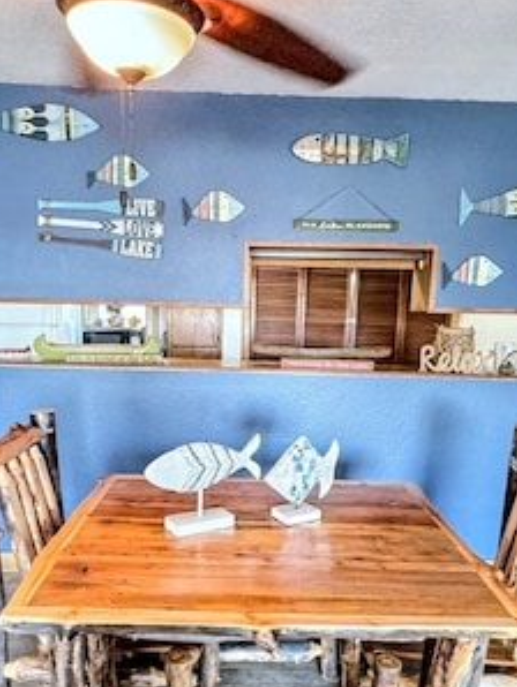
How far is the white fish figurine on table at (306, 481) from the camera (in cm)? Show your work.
Endpoints: (300, 436), (300, 525)
Real size ≈ 26.7 cm
Size in the image = 525 − 436 = 89 px
Focal length ≈ 620 px
Distance = focal length × real size / size in the image = 620 × 26.7 / 89 = 186.0 cm
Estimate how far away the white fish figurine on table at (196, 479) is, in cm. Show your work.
Endpoints: (142, 474), (261, 474)
Real size ≈ 33.3 cm
Size in the image = 261 − 142 = 119 px
Distance = focal length × real size / size in the image = 620 × 33.3 / 119 = 173.5 cm
